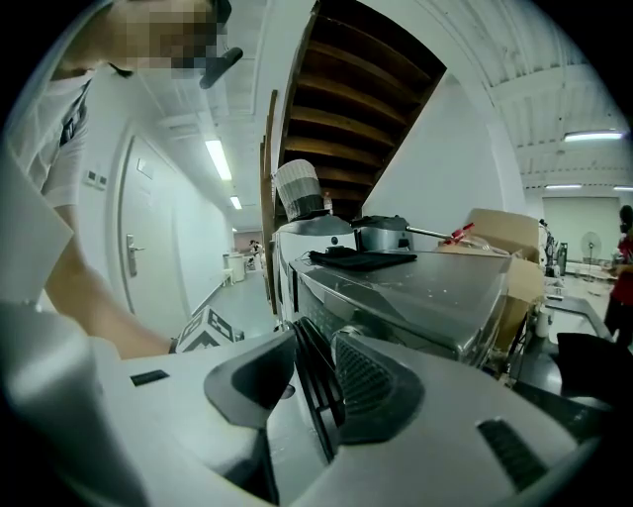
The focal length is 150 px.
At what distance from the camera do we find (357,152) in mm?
1418

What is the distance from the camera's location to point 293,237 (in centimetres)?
91.7

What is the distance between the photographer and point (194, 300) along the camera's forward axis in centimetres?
183.2

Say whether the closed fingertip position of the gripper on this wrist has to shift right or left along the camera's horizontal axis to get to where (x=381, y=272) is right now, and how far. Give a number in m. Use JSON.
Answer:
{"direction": "right", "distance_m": 0.141}

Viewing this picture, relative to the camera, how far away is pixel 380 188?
1766 mm

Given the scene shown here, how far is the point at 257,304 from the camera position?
2.31 meters

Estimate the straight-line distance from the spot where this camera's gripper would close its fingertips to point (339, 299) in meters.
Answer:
0.09

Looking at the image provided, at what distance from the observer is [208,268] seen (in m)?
2.61

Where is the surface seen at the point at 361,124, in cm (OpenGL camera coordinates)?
(43.7, 132.0, -115.0)

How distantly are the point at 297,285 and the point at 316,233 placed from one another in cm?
54.2

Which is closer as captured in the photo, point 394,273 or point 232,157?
point 394,273

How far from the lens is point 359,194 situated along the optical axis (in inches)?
79.40

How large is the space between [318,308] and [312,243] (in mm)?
666

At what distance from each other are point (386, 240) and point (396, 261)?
95.6 centimetres

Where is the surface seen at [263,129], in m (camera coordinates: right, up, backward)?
(-0.648, 1.554, -1.415)

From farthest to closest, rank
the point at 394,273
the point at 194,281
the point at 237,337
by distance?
the point at 194,281
the point at 394,273
the point at 237,337

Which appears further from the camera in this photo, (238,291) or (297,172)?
(238,291)

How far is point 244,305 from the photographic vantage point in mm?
2278

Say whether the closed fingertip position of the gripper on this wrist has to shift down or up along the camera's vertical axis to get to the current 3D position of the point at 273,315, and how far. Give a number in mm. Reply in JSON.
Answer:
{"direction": "down", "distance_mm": 731}

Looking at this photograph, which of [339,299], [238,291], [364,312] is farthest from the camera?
[238,291]

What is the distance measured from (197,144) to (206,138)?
0.22m

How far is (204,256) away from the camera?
247.0cm

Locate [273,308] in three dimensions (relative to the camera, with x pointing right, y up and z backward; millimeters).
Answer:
(-596, -690, -1931)

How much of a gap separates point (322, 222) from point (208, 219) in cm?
311.2

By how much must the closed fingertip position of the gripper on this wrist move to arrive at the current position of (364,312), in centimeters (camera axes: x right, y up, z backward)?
(5.7, -0.5, -4.4)

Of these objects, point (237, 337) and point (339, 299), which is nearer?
point (339, 299)

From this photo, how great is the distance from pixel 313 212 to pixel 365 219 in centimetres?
62.7
